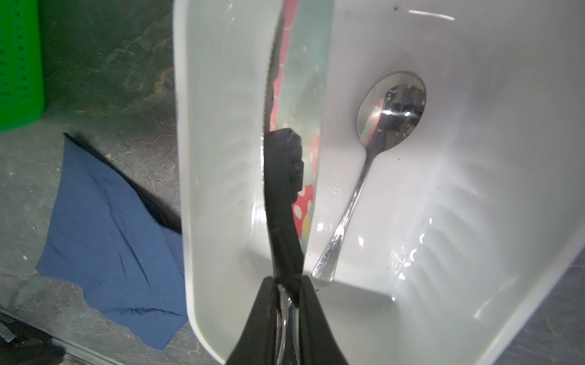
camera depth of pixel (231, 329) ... 155 millimeters
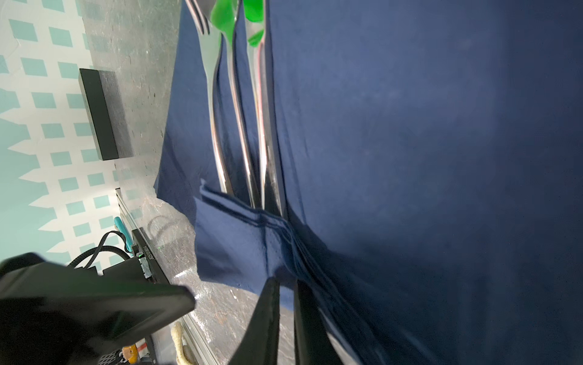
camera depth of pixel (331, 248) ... 75 millimeters
